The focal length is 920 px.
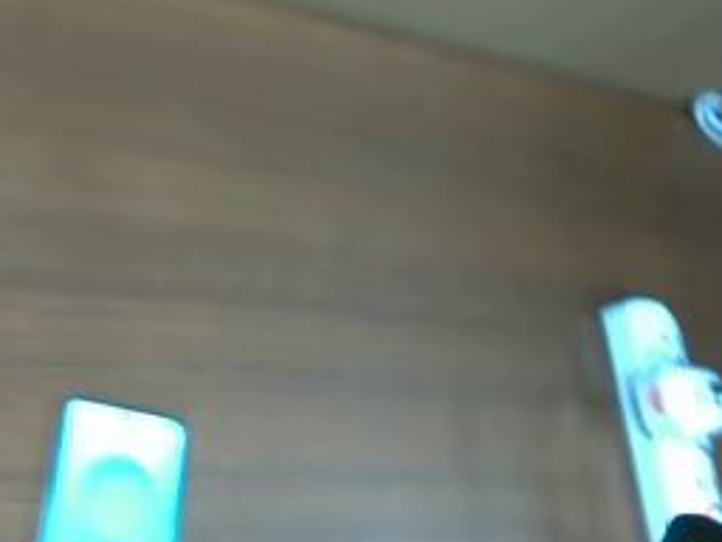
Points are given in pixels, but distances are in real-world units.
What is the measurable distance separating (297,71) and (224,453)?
0.28 m

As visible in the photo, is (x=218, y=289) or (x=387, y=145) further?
(x=387, y=145)

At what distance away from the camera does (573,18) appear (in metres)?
0.73

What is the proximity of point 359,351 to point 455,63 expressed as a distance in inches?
10.77

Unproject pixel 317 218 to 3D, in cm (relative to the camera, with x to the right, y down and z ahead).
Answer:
(-3.0, -3.5, 60.4)

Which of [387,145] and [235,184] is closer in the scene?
[235,184]

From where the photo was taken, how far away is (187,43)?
59.1cm

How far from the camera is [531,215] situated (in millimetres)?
726

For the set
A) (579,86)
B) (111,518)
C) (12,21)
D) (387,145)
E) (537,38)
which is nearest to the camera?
(111,518)

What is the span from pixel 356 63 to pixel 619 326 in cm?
27.7

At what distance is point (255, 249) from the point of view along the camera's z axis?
0.57m

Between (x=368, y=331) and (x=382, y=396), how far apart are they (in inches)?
1.65

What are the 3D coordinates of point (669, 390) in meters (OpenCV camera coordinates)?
(0.208, 0.082, 0.668)

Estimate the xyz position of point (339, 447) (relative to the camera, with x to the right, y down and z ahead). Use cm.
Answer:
(-1.4, 10.5, 55.4)

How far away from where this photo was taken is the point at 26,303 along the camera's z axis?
18.51 inches

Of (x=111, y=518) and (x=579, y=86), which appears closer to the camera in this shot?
(x=111, y=518)

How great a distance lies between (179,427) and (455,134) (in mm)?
333

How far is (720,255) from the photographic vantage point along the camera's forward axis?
0.85m

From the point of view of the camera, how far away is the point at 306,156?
2.022ft

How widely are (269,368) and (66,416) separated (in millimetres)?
129

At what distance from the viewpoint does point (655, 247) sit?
799mm

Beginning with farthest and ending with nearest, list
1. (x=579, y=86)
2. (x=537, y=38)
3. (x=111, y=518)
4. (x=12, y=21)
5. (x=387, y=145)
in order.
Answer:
(x=579, y=86) > (x=537, y=38) > (x=387, y=145) > (x=12, y=21) > (x=111, y=518)

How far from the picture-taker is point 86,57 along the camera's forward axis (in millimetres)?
542
